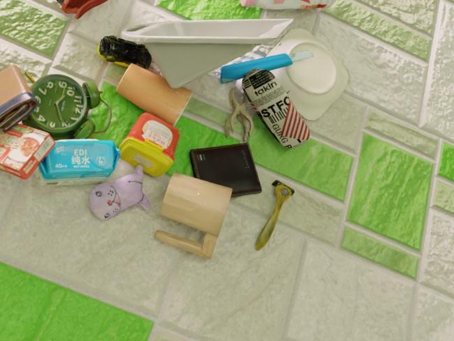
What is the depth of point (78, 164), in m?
1.02
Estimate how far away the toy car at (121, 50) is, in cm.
117.1
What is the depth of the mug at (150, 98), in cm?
114.0
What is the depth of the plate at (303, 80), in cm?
126.7
